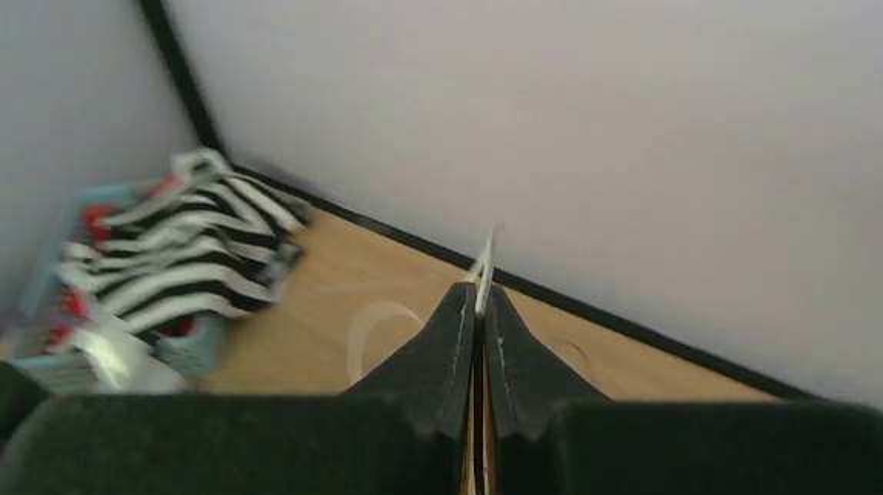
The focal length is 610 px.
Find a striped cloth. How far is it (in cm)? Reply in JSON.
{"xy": [200, 248], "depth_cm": 74.5}
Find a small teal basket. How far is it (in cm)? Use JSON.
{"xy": [196, 352], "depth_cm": 68.2}
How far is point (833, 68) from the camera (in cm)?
46.9
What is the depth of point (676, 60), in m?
0.530
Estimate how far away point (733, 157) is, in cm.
56.4
